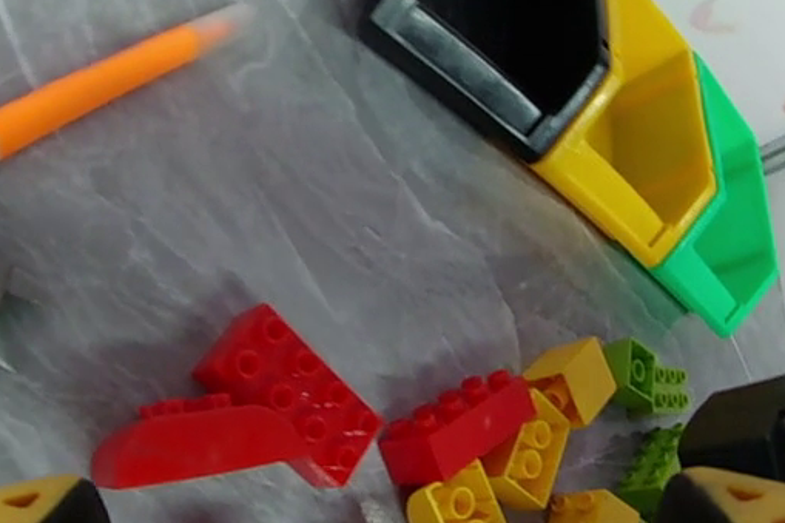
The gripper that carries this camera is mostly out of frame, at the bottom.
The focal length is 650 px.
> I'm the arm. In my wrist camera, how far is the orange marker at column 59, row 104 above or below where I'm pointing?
22 millimetres up
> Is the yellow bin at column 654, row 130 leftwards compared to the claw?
no
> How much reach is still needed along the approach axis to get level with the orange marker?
132 millimetres
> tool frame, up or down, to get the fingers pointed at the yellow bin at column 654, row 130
down
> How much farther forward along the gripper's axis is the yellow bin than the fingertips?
350 millimetres
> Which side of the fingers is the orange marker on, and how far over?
112 millimetres left
